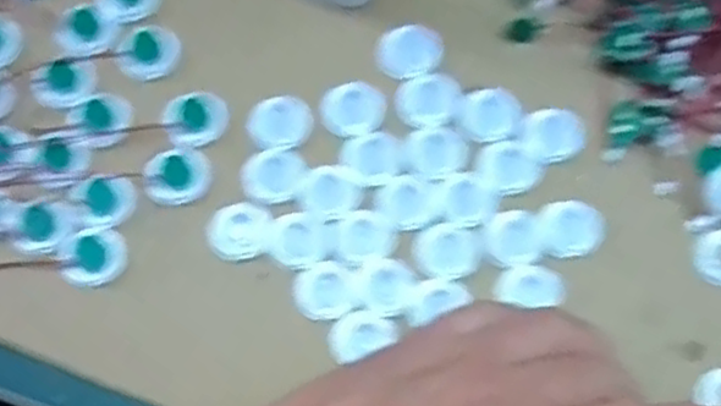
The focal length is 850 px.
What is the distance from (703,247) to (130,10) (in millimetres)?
256

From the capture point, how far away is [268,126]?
353 millimetres

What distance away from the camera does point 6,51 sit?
13.53 inches

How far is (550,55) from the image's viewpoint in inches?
15.14

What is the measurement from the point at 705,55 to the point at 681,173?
48 mm

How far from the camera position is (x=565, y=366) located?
29.5 cm

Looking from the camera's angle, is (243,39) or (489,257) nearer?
(489,257)

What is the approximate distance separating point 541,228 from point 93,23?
20.4cm

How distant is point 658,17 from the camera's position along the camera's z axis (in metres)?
0.37

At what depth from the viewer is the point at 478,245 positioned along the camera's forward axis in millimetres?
350

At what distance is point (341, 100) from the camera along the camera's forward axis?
0.36 metres

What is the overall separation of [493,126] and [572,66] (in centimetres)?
4.8

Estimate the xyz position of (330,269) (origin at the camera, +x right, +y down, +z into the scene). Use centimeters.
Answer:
(-1.3, 2.7, 33.6)

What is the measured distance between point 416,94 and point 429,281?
81 mm

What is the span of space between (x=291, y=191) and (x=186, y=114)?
54 mm

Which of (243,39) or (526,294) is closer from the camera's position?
(526,294)

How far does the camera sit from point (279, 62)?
477 mm

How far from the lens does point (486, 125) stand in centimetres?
36.4

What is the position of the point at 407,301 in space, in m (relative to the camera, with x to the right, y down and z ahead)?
(0.018, 0.039, 0.336)

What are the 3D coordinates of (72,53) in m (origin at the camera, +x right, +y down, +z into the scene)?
(-0.120, -0.062, 0.349)
